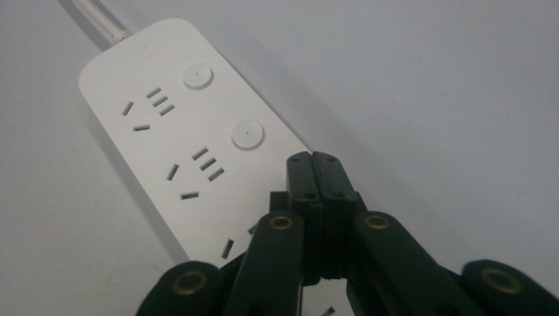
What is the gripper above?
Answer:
The black gripper is above the white power strip.
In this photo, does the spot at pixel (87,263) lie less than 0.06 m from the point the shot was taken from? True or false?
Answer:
false
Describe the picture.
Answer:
A black gripper with closed jaws is over a white power strip with sockets and round buttons, lying on a plain pale surface.
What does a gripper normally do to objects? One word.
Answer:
Grasp
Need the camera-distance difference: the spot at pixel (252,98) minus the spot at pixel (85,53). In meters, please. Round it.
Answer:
-0.05 m
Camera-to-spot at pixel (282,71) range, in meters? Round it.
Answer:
0.18 m
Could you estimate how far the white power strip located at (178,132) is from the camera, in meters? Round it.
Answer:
0.13 m
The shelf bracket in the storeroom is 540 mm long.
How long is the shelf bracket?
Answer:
The shelf bracket is 540 mm long.
